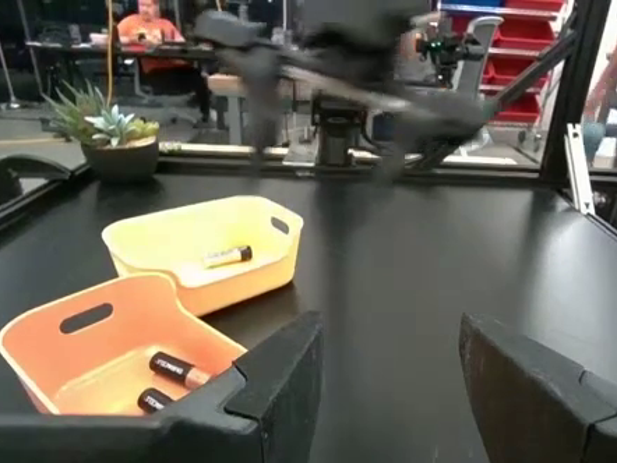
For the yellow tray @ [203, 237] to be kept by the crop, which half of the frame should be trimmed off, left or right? Right.
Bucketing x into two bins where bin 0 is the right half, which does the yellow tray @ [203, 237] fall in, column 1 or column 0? Column 1.
